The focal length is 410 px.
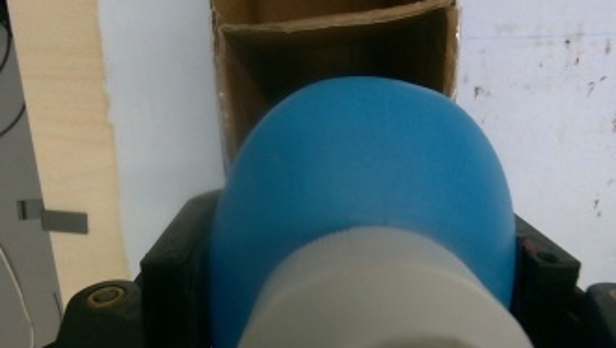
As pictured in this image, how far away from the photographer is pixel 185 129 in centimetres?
35.3

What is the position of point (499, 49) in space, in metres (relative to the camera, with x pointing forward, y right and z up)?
(0.326, 0.152, 0.099)

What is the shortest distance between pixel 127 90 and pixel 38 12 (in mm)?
104

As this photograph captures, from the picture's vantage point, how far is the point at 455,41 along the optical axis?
169 millimetres

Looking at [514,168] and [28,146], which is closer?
[514,168]

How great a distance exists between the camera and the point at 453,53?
0.170 m

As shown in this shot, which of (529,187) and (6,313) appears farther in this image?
(6,313)

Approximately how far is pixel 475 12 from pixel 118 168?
12.98 inches

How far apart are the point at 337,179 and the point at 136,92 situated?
321 mm

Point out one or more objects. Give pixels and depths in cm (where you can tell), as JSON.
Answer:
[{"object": "blue shoulder", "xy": [361, 183], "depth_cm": 7.5}, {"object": "white cap", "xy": [389, 339]}]

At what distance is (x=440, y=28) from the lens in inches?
6.98

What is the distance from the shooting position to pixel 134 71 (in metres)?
0.345

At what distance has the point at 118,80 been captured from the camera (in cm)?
34.8

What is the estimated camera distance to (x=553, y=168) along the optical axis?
1.132 ft

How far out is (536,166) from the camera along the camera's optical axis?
0.346 metres

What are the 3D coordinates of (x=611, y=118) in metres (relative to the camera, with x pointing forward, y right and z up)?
(0.335, 0.248, 0.045)

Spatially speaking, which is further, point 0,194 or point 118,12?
point 0,194

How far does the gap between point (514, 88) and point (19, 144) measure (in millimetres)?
1233
